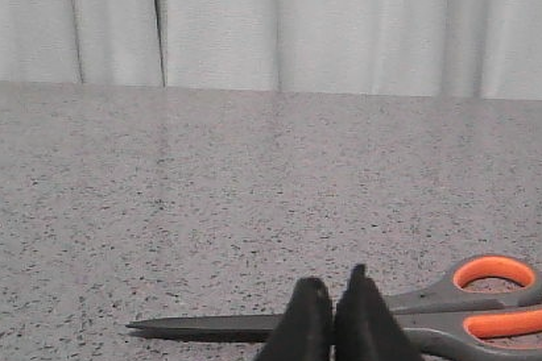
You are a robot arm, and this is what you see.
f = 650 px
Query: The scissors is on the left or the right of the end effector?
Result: right
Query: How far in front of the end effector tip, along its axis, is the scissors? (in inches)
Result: 5.2in
